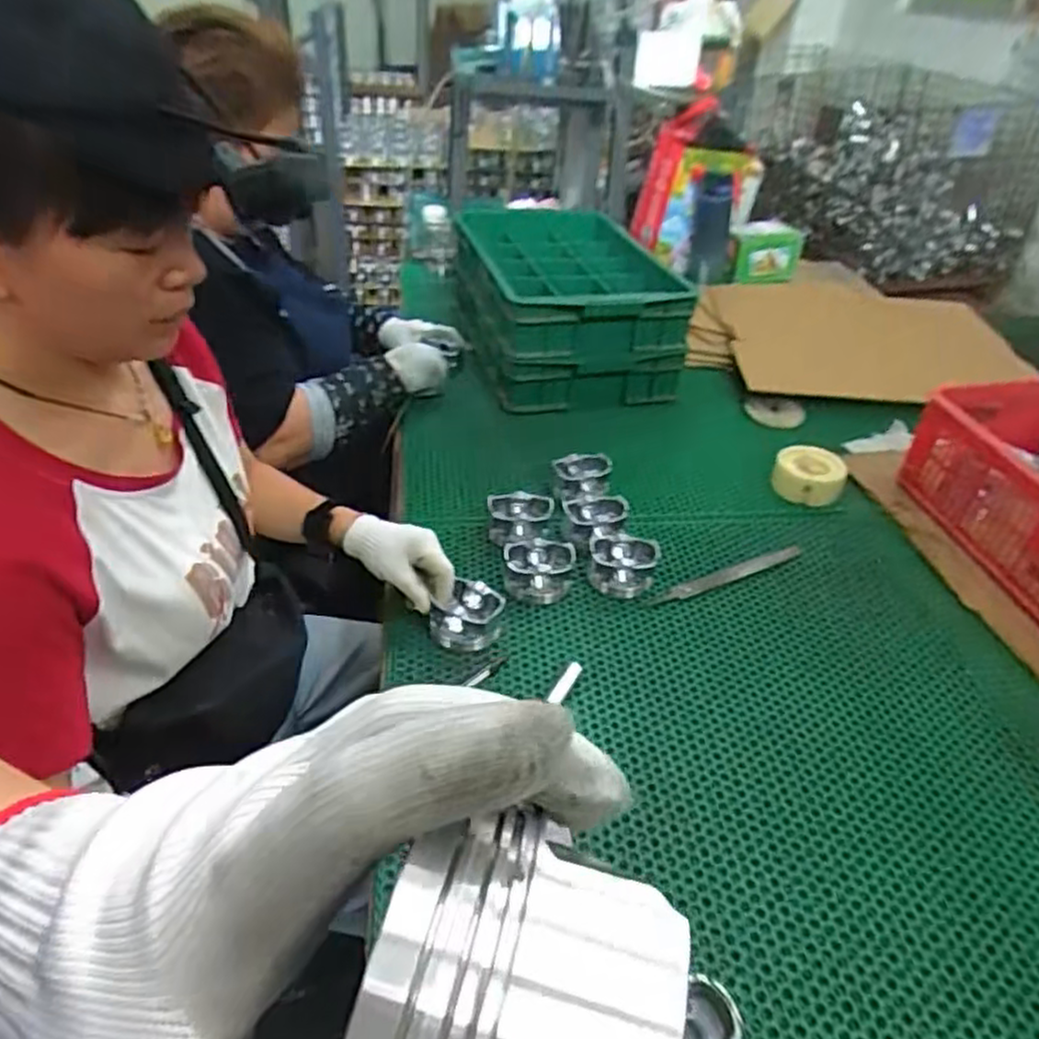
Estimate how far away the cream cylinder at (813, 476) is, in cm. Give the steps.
Endpoints: (770, 476), (847, 476)
Real size: about 11.5 cm
Size in the image = 847 - 770 = 77 px
Focal length: about 730 px
Depth = focal length * real size / size in the image = 730 * 11.5 / 77 = 109.0 cm
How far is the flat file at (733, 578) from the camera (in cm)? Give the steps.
Endpoints: (649, 604), (801, 550)
Real size: about 20.4 cm
Size in the image = sqrt((801 - 649)^2 + (604 - 550)^2) = 161 px
Depth = focal length * real size / size in the image = 730 * 20.4 / 161 = 92.5 cm
